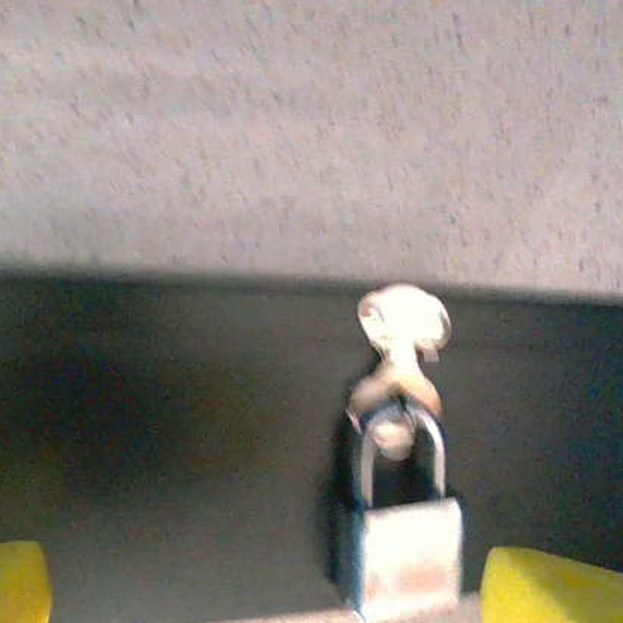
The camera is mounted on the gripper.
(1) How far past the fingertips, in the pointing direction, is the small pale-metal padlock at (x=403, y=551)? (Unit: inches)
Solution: 1.5 in.
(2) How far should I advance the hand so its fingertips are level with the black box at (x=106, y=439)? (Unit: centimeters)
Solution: 4.8 cm in the pointing direction.
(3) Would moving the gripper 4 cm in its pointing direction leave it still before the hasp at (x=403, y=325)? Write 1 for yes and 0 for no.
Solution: 1
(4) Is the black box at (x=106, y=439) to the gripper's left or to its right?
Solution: left
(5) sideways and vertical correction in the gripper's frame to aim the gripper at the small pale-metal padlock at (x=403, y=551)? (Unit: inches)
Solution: You'd move 1.3 in to the right and 1.3 in down.
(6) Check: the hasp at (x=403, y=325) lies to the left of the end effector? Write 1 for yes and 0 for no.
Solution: 0
